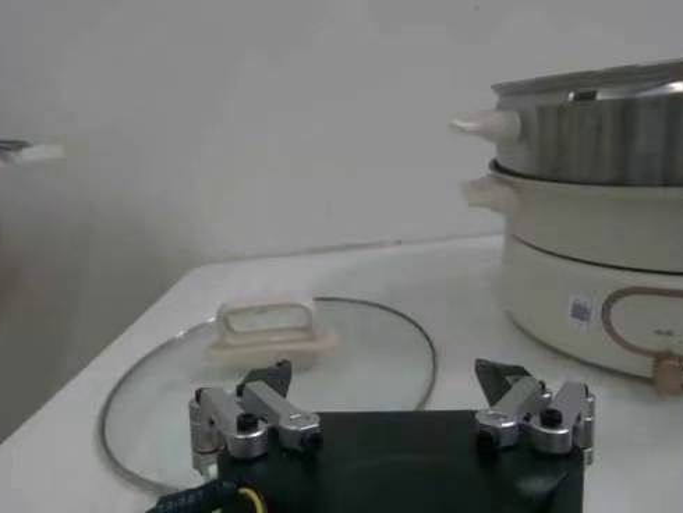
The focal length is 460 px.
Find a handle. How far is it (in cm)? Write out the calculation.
Location: (494, 126)
Edges: (450, 126), (520, 126)
Size in the image = 520 − 450 = 70 px
Physical size ≈ 6.0 cm
Distance from the camera = focal length × physical size / size in the image = 460 × 6.0 / 70 = 39.4 cm
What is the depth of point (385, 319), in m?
0.481
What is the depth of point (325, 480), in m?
0.143
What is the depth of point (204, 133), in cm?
69.1
